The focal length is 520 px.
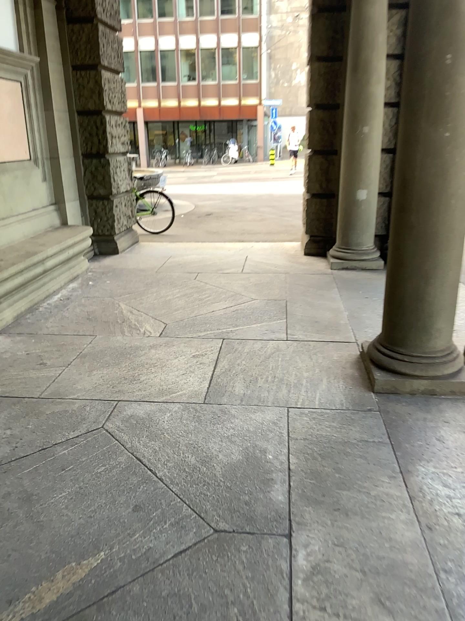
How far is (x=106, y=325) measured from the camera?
4.23m

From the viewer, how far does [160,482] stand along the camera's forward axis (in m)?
2.30

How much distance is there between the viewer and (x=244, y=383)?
322 centimetres

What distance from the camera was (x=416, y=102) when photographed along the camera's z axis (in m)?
2.73

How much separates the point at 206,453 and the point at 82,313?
2.42 m

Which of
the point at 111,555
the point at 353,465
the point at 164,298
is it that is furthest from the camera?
the point at 164,298

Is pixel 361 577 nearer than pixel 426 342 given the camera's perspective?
Yes

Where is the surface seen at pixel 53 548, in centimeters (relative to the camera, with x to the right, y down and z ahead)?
(-67, 92, 194)

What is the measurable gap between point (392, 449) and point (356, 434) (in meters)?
0.20

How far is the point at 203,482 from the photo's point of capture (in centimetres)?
230

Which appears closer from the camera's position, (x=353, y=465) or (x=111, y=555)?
(x=111, y=555)

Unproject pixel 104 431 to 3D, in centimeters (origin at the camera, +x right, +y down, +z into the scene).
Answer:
(-67, 67, 270)

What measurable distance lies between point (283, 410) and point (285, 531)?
937mm

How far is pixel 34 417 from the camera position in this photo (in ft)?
9.34

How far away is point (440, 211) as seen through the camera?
2758 millimetres

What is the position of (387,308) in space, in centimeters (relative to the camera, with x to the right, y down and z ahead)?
(96, 3, 316)

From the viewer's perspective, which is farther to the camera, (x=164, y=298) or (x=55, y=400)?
(x=164, y=298)

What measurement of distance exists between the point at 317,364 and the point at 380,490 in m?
1.29

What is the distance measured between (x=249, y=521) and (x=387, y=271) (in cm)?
173

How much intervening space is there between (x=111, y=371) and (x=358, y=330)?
1.90 meters

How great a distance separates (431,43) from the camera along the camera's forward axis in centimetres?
263

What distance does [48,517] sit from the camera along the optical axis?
2.11m

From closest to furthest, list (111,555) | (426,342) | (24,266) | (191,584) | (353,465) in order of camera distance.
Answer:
(191,584), (111,555), (353,465), (426,342), (24,266)
